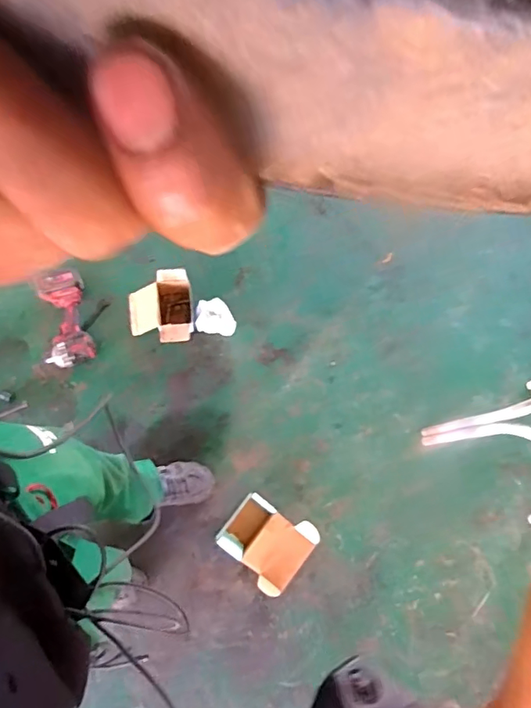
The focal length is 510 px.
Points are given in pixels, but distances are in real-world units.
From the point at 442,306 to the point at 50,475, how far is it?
1.29 meters

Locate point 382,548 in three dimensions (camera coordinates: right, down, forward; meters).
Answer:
(0.307, 0.517, 1.317)

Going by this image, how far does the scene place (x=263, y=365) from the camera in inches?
57.89

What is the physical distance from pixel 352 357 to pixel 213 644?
2.823 feet

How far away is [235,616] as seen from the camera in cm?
126.3

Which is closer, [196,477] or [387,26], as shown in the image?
[387,26]

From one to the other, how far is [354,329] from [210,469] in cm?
58.2

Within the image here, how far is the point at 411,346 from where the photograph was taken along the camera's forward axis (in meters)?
1.51

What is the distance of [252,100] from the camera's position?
0.09 m

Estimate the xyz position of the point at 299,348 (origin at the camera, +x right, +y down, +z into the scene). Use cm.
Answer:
(9.8, -1.1, 149.5)

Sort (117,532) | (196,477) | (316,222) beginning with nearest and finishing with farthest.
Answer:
(117,532) → (196,477) → (316,222)

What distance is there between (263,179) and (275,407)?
135.3 cm

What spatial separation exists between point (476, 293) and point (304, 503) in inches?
32.58

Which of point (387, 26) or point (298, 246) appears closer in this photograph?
point (387, 26)

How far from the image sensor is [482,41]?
78mm

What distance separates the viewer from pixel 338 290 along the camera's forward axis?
1.53 metres

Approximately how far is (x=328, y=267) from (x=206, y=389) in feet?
1.68

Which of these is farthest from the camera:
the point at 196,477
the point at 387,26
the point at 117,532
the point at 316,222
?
the point at 316,222

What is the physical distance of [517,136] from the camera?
99 millimetres

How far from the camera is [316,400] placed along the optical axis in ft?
4.75

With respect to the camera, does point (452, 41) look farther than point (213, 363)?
No

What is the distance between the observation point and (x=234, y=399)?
143.4cm

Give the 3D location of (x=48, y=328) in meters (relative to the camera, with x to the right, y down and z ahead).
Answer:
(-0.606, -0.068, 1.396)
